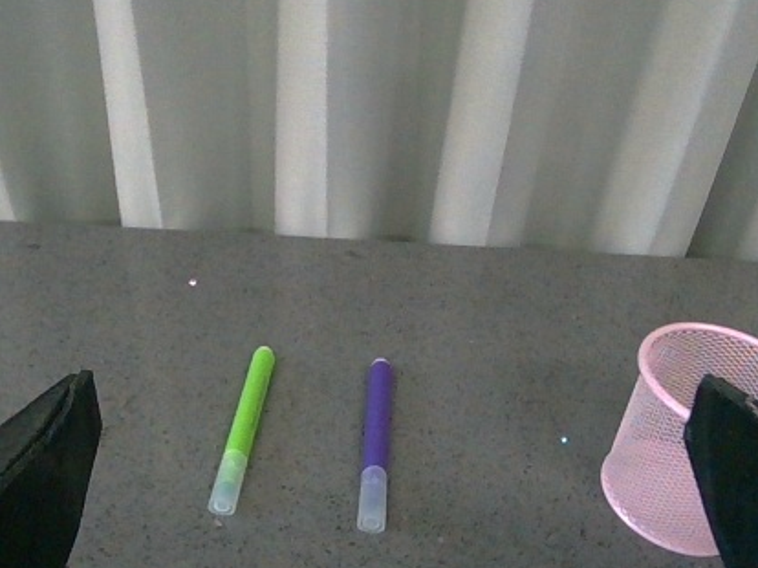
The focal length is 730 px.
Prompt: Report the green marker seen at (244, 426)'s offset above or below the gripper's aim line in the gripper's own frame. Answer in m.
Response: down by 0.253 meters

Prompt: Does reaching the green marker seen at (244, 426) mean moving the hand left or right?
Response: left

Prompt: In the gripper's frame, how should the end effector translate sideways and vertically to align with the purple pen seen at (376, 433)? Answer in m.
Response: right by 0.027 meters, down by 0.259 meters

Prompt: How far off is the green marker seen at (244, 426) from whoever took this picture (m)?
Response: roughly 0.455 meters

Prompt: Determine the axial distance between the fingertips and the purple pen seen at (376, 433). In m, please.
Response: roughly 0.262 meters

